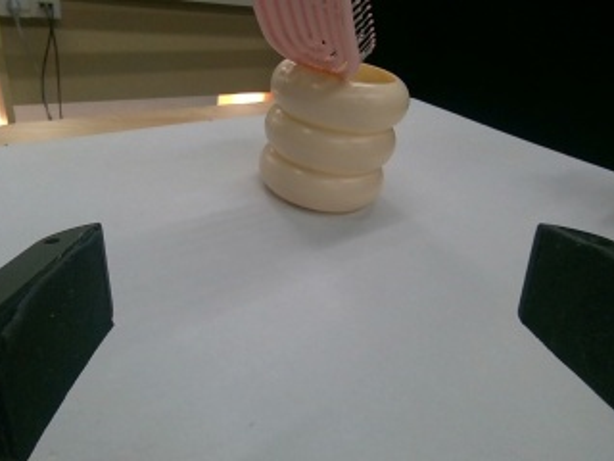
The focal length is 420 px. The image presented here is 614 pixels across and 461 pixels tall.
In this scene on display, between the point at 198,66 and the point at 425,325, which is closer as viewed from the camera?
the point at 425,325

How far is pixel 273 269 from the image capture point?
0.259m

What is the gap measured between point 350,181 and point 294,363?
155 millimetres

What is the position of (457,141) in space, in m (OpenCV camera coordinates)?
(0.190, -0.114, 0.548)

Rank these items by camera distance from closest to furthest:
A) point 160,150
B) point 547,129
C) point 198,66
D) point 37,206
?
point 37,206, point 160,150, point 547,129, point 198,66

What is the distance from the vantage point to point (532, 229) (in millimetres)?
375

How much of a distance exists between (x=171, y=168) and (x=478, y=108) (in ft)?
3.374

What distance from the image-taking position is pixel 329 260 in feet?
0.915

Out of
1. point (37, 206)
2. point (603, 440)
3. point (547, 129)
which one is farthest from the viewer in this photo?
point (547, 129)

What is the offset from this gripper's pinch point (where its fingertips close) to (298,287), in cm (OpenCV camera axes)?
(-0.5, 2.6, 13.6)

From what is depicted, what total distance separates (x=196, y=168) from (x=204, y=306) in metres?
0.168

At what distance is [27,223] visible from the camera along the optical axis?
0.247m

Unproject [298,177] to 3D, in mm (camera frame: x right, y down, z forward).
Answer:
(-7, -39, 310)

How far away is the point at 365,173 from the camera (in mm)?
318

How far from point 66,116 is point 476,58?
1.319 m

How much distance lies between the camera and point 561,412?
0.692 feet

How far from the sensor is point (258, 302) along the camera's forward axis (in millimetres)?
231

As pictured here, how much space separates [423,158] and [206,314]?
0.340 m

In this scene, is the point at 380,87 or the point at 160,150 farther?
the point at 160,150

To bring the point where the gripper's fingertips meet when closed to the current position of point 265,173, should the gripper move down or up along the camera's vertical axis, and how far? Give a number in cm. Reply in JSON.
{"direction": "up", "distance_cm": 5.2}

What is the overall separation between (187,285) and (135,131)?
0.751 ft

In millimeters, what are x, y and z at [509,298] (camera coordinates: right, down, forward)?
(131, 44, 283)

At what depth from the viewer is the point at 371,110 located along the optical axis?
0.282 m

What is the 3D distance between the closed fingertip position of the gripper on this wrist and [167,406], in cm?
10.2

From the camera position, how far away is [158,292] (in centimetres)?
22.2

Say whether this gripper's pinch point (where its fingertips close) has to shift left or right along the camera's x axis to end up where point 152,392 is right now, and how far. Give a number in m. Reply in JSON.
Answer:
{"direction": "left", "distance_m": 0.065}

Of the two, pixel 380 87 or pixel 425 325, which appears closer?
pixel 425 325
